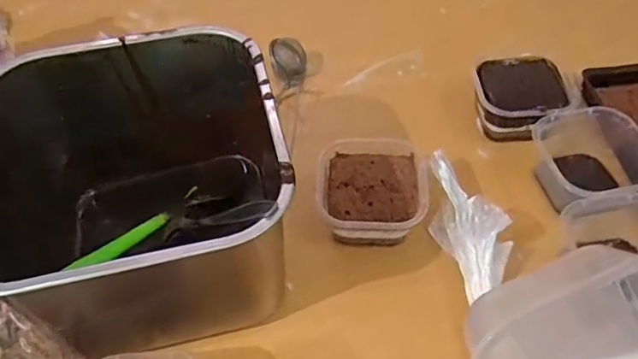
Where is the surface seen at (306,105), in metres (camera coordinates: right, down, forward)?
(-0.011, -0.067, 0.488)

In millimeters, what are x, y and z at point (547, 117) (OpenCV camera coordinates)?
(176, -48, 412)

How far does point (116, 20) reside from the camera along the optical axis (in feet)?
1.903

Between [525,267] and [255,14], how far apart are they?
0.386 metres

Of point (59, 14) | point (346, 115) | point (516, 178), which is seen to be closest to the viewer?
point (516, 178)

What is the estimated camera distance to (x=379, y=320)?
1.184 feet

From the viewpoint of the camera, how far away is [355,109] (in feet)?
1.604

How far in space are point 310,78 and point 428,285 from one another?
242mm

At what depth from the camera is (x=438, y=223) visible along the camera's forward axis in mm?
405

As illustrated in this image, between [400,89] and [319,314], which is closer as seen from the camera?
[319,314]

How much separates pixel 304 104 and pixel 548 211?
22.5cm

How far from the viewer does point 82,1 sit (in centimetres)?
61.2

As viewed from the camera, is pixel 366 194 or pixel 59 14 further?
pixel 59 14

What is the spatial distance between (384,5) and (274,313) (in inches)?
14.76

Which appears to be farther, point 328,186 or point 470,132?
point 470,132

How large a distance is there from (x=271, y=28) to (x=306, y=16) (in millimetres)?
42

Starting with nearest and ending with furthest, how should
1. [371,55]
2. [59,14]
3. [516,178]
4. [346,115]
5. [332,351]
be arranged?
[332,351]
[516,178]
[346,115]
[371,55]
[59,14]

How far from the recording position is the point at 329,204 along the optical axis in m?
0.379

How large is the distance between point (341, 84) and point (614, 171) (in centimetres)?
24.5

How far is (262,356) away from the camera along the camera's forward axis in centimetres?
35.3

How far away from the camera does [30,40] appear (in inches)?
21.87

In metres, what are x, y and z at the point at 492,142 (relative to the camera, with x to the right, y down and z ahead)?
(0.148, -0.032, 0.457)

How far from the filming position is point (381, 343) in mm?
352
